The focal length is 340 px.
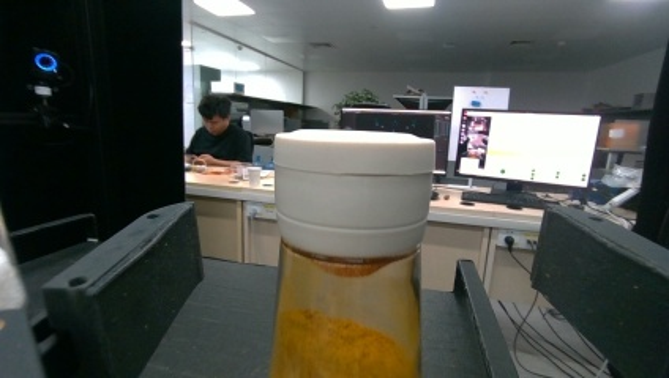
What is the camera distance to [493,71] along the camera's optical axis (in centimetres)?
512.6

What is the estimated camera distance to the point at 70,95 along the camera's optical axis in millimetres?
1149

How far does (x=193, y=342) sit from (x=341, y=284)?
6.28 inches

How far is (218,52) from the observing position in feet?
13.91

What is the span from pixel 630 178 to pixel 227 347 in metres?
2.00

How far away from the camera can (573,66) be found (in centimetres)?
473.4

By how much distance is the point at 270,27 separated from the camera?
14.338 feet

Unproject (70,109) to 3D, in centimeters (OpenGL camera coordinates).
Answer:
(-89.2, 27.0, -115.3)

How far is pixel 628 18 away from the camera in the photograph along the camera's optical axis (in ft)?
11.32

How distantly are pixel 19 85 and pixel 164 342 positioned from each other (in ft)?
4.23

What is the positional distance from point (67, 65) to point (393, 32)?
381.6 cm

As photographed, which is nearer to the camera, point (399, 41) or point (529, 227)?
point (529, 227)

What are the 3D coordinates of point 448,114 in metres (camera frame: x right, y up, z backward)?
(0.636, 0.417, -1.904)

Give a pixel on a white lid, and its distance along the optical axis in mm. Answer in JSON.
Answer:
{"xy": [354, 196], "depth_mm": 98}

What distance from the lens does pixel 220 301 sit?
264 millimetres

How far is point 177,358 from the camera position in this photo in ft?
0.66

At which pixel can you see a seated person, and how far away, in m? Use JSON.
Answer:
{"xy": [215, 133], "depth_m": 2.197}

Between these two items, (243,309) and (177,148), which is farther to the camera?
(177,148)

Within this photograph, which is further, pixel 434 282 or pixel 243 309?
pixel 434 282
